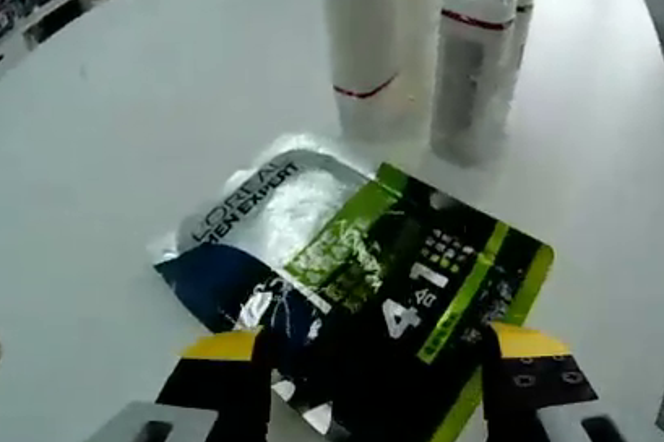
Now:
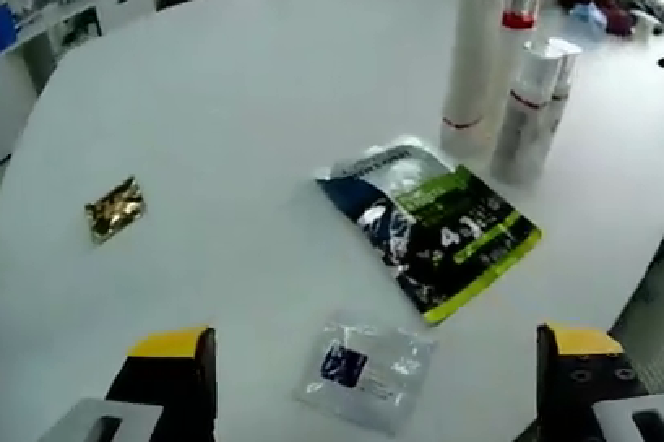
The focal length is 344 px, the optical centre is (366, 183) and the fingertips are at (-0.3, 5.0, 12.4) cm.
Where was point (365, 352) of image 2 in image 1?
out of view
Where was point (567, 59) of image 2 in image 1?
out of view
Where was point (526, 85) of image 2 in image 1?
out of view
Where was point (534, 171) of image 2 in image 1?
[498, 137]
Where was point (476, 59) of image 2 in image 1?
out of view
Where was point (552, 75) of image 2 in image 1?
out of view
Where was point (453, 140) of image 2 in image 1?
[358, 118]
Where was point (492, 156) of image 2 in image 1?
[430, 131]
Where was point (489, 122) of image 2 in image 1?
[410, 77]
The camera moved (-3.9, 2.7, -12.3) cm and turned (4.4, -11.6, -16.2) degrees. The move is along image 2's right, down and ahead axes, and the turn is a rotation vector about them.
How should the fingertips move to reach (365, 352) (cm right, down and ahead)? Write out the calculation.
Same point in image 1: out of view, so can't triangulate
Estimated depth ~ 18.4 cm
Right of the camera ~ -0.1 cm
Down from the camera ~ 9.9 cm
From the fingertips = (right, down, depth) - fingertips = (-0.1, 9.9, 18.4) - (-0.3, 5.0, 12.4) = (0.2, 4.9, 6.0) cm
Between the fingers? no
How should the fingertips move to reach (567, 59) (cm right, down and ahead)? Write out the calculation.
Same point in image 1: out of view, so can't triangulate
Estimated depth ~ 21.3 cm
Right of the camera ~ 15.0 cm
Down from the camera ~ -9.3 cm
From the fingertips = (right, down, depth) - fingertips = (15.0, -9.3, 21.3) - (-0.3, 5.0, 12.4) = (15.3, -14.3, 8.9) cm
Between the fingers? no
